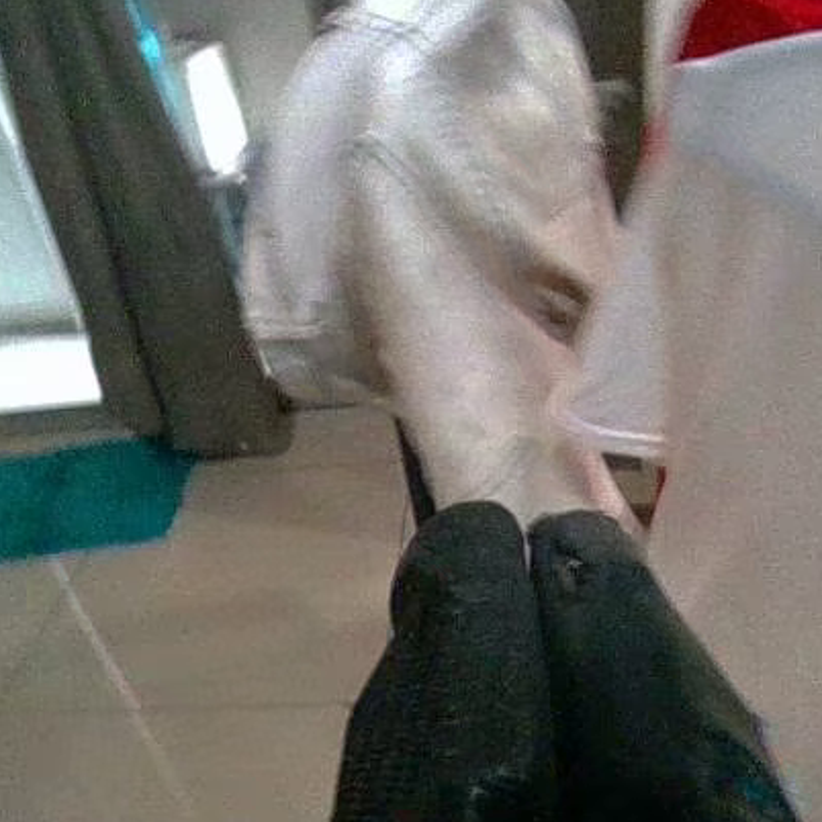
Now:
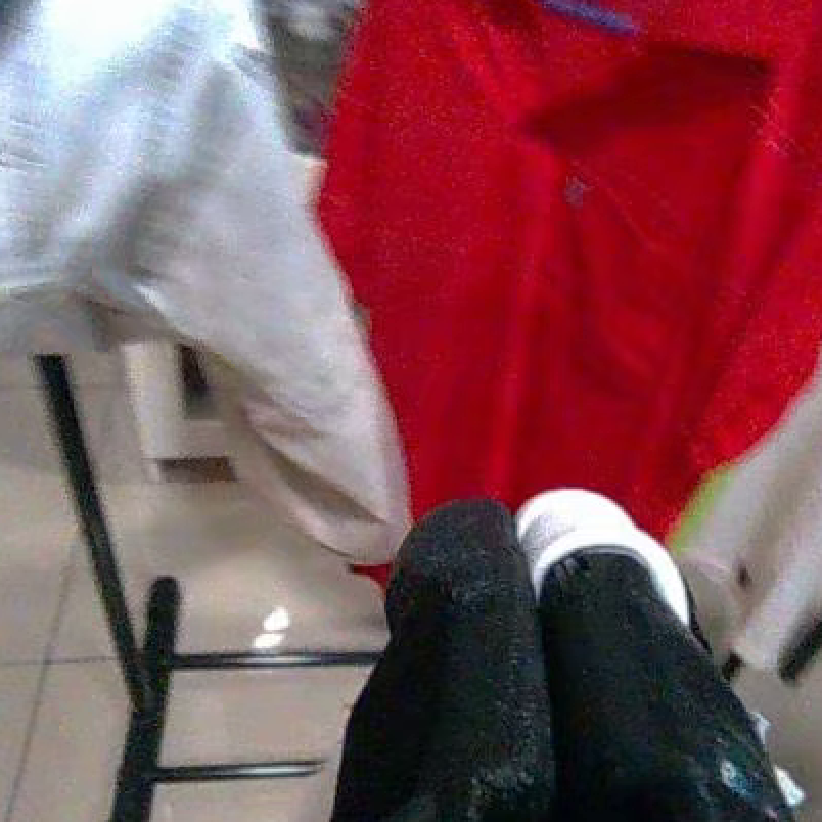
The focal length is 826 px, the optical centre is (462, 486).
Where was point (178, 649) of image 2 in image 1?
hidden
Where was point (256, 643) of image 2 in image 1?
hidden
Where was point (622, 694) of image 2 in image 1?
on the gripper
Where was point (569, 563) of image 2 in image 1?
on the gripper
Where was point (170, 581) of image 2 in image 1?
hidden
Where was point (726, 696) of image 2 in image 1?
on the gripper
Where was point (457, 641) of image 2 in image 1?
on the gripper
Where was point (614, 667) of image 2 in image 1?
on the gripper
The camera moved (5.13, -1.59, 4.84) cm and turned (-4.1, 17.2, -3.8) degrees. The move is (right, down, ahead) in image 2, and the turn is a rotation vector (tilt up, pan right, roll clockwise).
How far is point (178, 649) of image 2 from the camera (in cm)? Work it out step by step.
Same point in image 1: hidden, so can't triangulate
Depth ≈ 96.7 cm
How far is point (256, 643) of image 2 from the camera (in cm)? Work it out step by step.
Same point in image 1: hidden, so can't triangulate
Depth ≈ 99.1 cm
